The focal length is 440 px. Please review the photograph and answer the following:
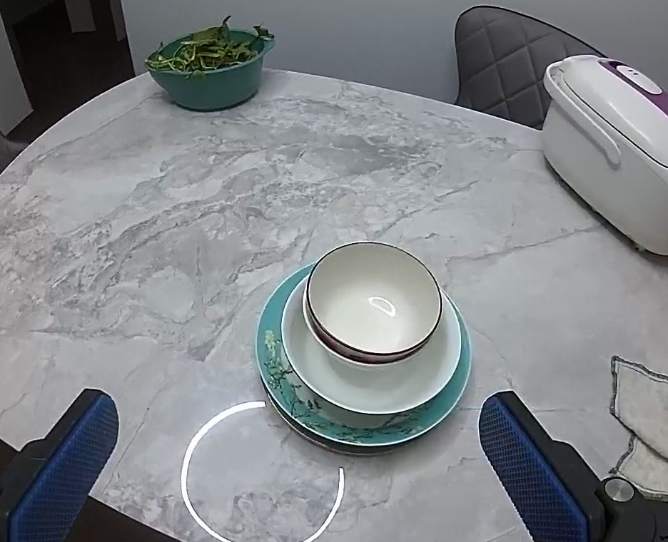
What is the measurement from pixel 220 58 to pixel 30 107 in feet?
6.91

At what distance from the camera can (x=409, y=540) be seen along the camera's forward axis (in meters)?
0.35

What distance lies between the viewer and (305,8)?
3.594 ft

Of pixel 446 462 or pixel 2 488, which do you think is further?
pixel 446 462

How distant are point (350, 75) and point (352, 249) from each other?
0.98m

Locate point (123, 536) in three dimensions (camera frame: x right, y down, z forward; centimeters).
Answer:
(-57.8, 75.5, 97.6)

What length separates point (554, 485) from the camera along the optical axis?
0.08 m

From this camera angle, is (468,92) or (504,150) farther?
(468,92)

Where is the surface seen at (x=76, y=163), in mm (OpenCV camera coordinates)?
(-427, -181, 632)

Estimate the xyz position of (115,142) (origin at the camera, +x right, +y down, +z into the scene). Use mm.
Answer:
(-372, -222, 670)

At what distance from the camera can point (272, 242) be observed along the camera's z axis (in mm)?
558

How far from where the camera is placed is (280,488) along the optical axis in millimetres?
375

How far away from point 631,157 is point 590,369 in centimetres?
29.9

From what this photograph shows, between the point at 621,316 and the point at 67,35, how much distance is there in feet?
12.77

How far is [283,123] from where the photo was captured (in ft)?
2.38

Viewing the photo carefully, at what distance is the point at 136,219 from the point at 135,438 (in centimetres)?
30.9

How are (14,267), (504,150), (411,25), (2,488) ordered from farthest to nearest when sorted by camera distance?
(411,25)
(504,150)
(14,267)
(2,488)

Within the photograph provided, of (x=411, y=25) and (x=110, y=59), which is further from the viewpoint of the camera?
(x=110, y=59)

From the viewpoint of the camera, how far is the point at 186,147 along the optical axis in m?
0.67

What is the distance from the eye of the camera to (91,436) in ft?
0.31

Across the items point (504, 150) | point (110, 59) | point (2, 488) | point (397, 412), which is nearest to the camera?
point (2, 488)

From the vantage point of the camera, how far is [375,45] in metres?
1.13

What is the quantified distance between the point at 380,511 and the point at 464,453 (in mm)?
105
